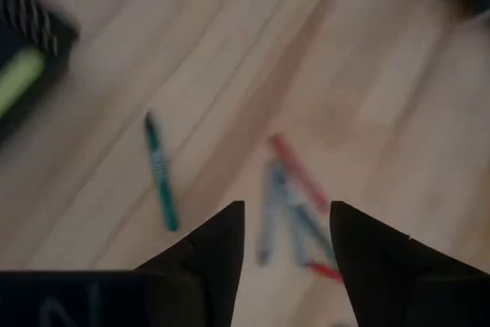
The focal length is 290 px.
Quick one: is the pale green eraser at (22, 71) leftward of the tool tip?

yes

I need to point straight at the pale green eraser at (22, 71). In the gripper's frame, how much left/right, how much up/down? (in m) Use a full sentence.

To center the pale green eraser at (22, 71) on the tool axis, the gripper moves 0.160 meters left and 0.049 meters up.

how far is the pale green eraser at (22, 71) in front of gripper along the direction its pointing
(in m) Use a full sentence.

Projected onto the approach axis, the distance from the fingertips to the pale green eraser at (22, 71) comes to 0.091 meters.

